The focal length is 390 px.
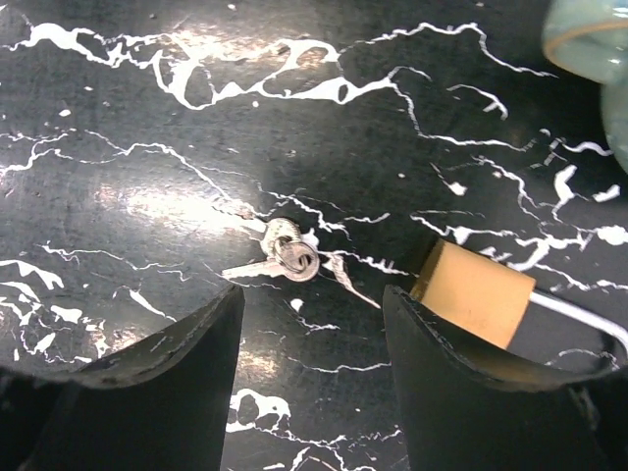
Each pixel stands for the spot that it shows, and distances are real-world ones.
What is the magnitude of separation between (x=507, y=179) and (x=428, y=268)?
0.053 metres

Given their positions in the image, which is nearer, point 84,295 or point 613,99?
point 613,99

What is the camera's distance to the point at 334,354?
188 mm

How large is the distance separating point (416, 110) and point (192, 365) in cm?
13.5

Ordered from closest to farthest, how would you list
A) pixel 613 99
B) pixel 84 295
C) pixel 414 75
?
pixel 613 99 → pixel 414 75 → pixel 84 295

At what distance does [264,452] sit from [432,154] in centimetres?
17.1

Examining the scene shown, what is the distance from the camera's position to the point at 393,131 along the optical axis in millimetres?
167

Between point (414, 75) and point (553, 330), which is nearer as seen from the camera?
point (414, 75)

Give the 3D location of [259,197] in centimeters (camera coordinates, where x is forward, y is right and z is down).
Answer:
(17.3, -2.6, -1.9)

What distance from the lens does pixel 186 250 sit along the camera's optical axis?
178 mm

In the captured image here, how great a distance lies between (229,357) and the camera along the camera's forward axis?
0.123m

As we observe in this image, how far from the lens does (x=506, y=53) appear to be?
160mm

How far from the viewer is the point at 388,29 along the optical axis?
0.521ft

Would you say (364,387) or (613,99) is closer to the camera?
(613,99)

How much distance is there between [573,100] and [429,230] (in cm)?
8.2

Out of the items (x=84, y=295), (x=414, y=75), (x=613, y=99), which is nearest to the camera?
(x=613, y=99)

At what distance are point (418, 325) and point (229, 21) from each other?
14.2 centimetres

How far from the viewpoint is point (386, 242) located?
0.177m

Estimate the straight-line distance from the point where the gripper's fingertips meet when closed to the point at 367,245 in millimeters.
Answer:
41

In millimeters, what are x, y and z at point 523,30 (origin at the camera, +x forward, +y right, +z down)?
(158, 86, -87)

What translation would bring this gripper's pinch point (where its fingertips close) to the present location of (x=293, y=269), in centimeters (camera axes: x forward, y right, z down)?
(2.9, -0.9, -0.6)

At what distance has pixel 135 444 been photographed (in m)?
0.062

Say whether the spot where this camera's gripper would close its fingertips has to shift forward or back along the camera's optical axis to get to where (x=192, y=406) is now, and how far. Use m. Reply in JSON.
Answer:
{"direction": "back", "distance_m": 0.061}

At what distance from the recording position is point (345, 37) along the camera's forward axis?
160mm

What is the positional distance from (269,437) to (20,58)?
209mm

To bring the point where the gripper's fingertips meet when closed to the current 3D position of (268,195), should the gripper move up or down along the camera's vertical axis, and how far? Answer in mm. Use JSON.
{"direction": "up", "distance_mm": 39}

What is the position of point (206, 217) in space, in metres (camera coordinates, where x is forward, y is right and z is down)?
(0.175, -0.051, -0.010)
